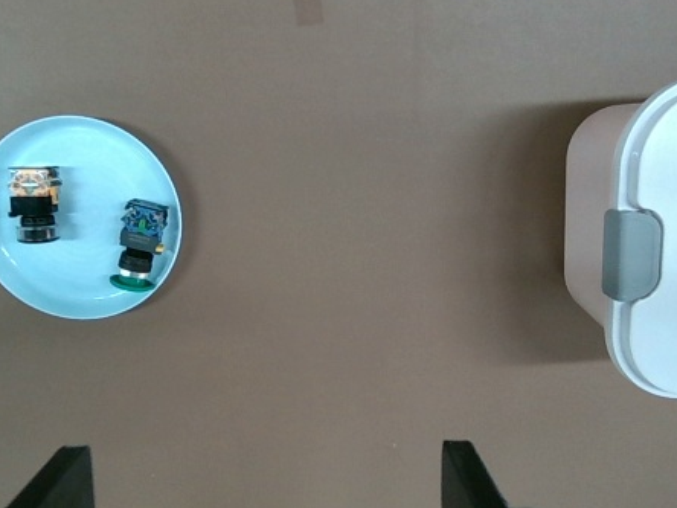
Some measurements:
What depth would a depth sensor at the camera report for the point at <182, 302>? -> Maybe 556 millimetres.
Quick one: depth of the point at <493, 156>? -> I'd estimate 548 millimetres.
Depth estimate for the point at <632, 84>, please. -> The point at <632, 84> sits about 543 millimetres away.
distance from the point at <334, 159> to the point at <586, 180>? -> That's roughly 213 millimetres.
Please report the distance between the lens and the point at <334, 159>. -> 535 millimetres or so.
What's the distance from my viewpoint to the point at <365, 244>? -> The point at <365, 244> sits about 558 millimetres away.
